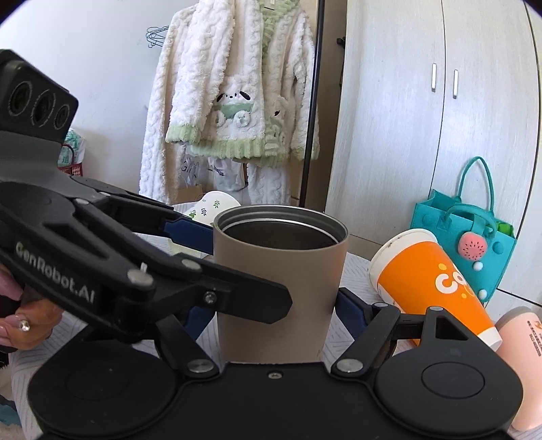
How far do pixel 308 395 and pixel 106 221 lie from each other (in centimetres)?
8.5

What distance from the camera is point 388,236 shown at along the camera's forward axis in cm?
78.2

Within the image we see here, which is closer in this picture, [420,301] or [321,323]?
[321,323]

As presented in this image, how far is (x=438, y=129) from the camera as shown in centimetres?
58.5

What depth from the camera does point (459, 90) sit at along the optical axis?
1.637 feet

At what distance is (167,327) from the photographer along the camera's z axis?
0.246ft

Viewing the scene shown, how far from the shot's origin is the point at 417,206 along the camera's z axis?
535 mm

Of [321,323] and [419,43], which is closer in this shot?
[321,323]

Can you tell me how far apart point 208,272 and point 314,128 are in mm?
678

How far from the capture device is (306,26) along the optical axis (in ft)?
2.10

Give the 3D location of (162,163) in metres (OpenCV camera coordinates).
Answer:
(-0.390, -0.258, 0.806)

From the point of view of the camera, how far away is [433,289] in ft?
0.54

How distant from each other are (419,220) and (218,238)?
1.892ft

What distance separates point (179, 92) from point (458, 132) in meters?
0.80

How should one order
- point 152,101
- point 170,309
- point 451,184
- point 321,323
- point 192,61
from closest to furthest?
1. point 170,309
2. point 321,323
3. point 192,61
4. point 451,184
5. point 152,101

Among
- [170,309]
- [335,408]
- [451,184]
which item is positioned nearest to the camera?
[335,408]

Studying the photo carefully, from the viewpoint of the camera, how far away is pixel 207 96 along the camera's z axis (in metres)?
0.56

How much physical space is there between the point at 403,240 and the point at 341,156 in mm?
660

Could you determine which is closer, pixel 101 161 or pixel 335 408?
pixel 335 408

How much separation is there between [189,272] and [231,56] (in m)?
0.69

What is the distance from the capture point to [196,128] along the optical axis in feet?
1.87

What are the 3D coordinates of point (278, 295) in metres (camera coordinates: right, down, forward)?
(0.002, 0.024, 0.098)

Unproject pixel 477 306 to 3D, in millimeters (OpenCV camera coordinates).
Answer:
(156, 54, 139)
